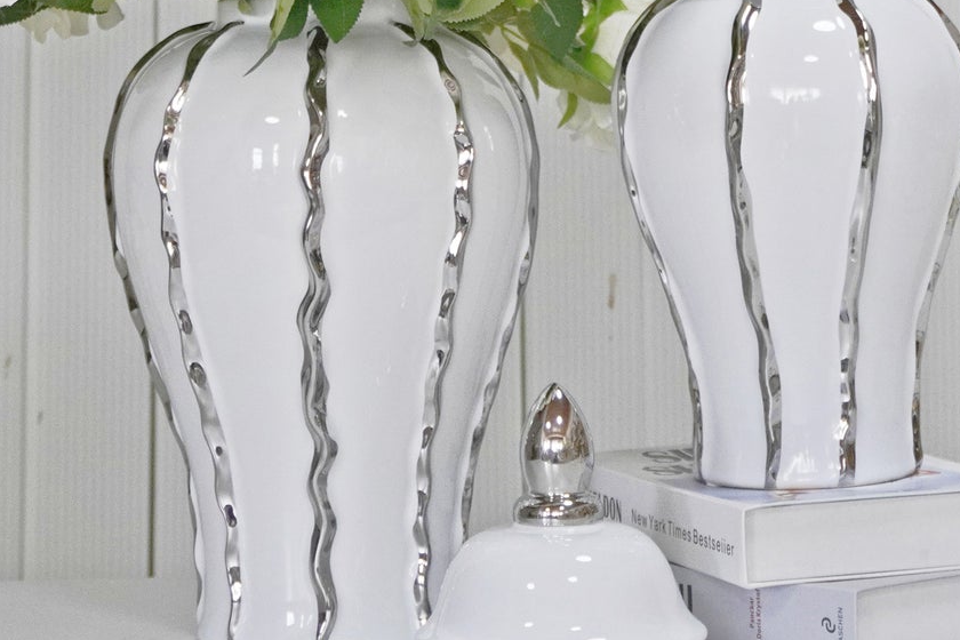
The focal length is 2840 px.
Any idea how wide the silver ornament on lid @ x=557, y=464 is? Use feet. Answer in JSON.
=> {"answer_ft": 0.1}
Let me know the length of the silver ornament on lid @ x=557, y=464. Use feet. Answer in JSON.
=> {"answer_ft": 0.2}
How long would a straight line from the white book @ x=814, y=520 to the silver ornament on lid @ x=557, y=464 be? Use feet. Answer in JSON.
=> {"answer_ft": 0.4}
